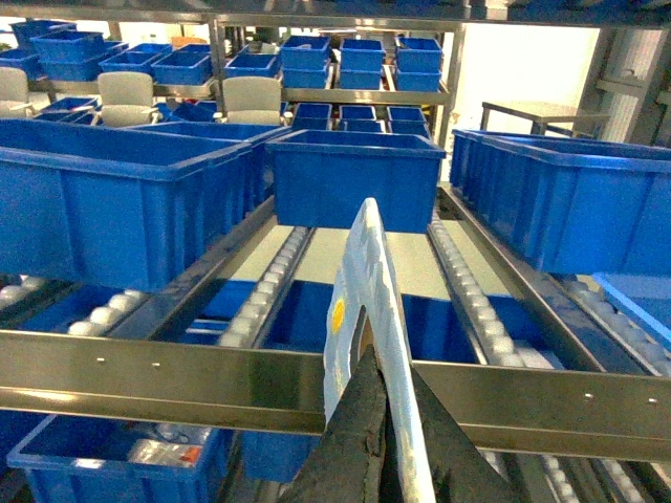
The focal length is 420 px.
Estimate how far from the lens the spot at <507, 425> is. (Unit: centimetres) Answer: 38.8 centimetres
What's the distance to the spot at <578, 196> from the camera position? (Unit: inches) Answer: 21.9 inches
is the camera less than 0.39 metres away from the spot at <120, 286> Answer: no
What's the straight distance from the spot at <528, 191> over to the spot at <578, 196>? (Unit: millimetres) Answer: 99 millimetres
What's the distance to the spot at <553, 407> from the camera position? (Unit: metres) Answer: 0.388 metres
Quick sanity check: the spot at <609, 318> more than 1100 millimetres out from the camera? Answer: no
